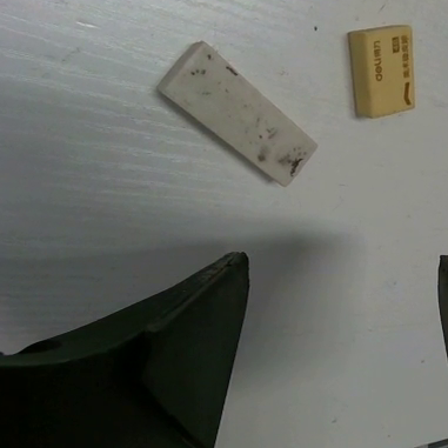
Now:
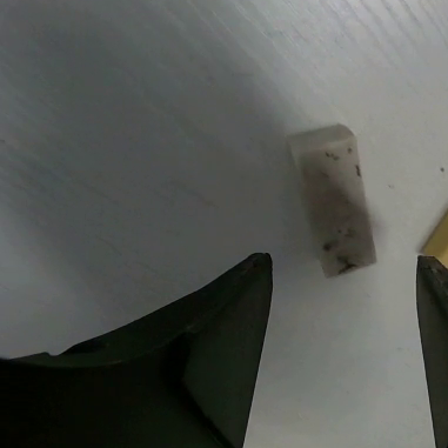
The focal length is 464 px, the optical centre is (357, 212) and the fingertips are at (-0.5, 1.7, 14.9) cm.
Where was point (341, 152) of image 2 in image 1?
[203, 63]
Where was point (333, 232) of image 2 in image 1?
[255, 140]
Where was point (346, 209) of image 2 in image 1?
[250, 111]
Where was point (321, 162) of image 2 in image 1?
[194, 84]
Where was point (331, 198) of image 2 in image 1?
[228, 110]
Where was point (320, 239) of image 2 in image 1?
[248, 153]
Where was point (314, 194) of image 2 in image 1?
[210, 116]
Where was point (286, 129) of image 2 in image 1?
[149, 80]
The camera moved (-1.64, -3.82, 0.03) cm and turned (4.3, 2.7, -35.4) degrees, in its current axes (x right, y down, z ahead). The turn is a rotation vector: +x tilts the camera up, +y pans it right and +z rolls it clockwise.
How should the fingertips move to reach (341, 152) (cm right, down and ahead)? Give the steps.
In image 1: (203, 63)
Lens distortion: small
Corrected for the turn = (203, 63) rotated by (-4.3, -2.7, 35.4) degrees = (288, 31)
Shift in y = 31 − 152 = -121 px
Pixels from centre = 31 − 212 = -181 px
Depth = (focal length × move down − pixels from centre × move ahead) / shift = (464 × (-3.82) − (-181) × 0.03) / (-121) = (-1772.48 − (-5.43)) / (-121) = -1767.05 / (-121) = 14.6 cm
Right of the camera = (x − centre x) × depth / focal length = (341 − 357) × 14.6 / 464 = -0.5 cm
Down from the camera = (y − centre y) × depth / focal length = (152 − 212) × 14.6 / 464 = -1.9 cm
From the fingertips = (right, down, depth) − fingertips = (-0.5, -1.9, 14.6) − (-0.5, 1.7, 14.9) = (0.0, -3.6, -0.3) cm
Between the fingers? no
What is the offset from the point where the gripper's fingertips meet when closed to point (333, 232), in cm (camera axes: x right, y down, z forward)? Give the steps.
In image 1: (255, 140)
Lens distortion: small
Corrected for the turn = (255, 140) rotated by (-4.3, -2.7, 35.4) degrees = (285, 121)
Shift in y = 121 − 232 = -111 px
Pixels from centre = 121 − 212 = -91 px
Depth = (focal length × move down − pixels from centre × move ahead) / shift = (464 × (-3.82) − (-91) × 0.03) / (-111) = (-1772.48 − (-2.73)) / (-111) = -1769.75 / (-111) = 15.9 cm
Right of the camera = (x − centre x) × depth / focal length = (333 − 357) × 15.9 / 464 = -0.8 cm
Down from the camera = (y − centre y) × depth / focal length = (232 − 212) × 15.9 / 464 = 0.7 cm
From the fingertips = (right, down, depth) − fingertips = (-0.8, 0.7, 15.9) − (-0.5, 1.7, 14.9) = (-0.3, -1.0, 1.0) cm
Between the fingers? maybe
